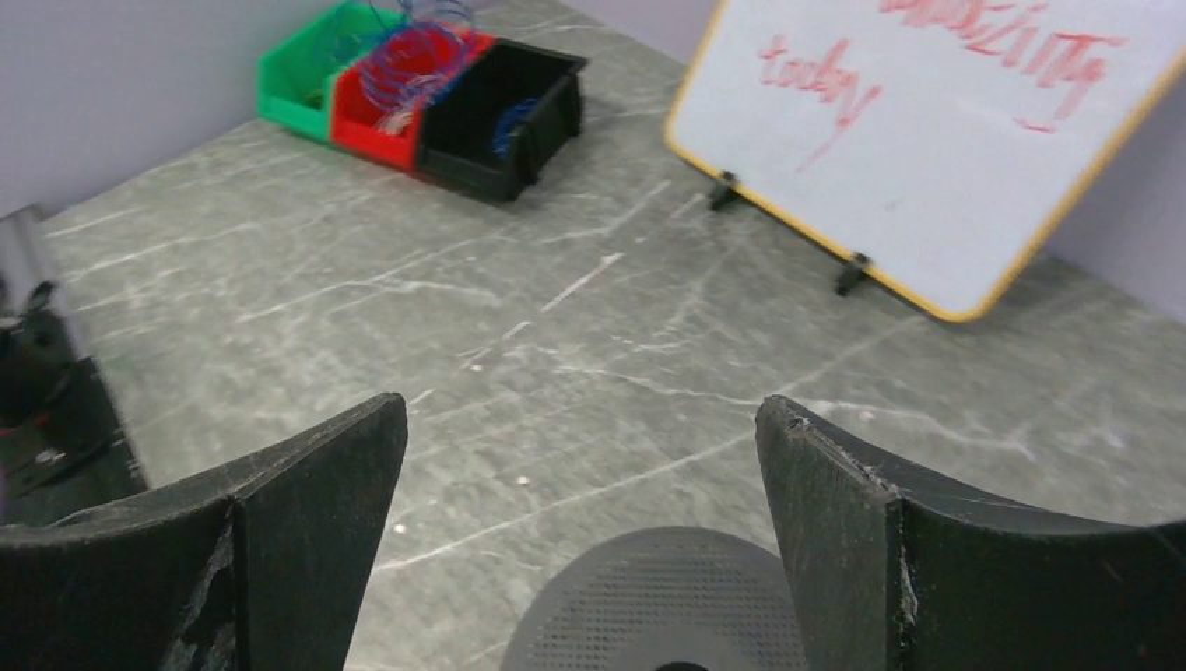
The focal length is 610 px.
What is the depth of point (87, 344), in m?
0.57
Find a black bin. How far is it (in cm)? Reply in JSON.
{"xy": [520, 73], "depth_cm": 68.9}
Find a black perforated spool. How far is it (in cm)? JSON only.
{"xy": [673, 597], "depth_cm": 33.8}
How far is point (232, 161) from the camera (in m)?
0.72
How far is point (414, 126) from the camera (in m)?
0.62
